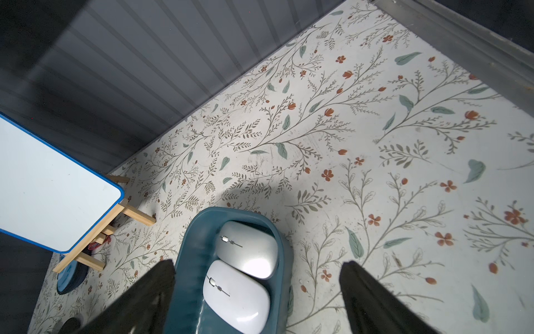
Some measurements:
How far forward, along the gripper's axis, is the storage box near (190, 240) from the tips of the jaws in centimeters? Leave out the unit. 14.8
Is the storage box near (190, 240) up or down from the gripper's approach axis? down
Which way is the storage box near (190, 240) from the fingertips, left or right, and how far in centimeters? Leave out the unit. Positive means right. -10.8
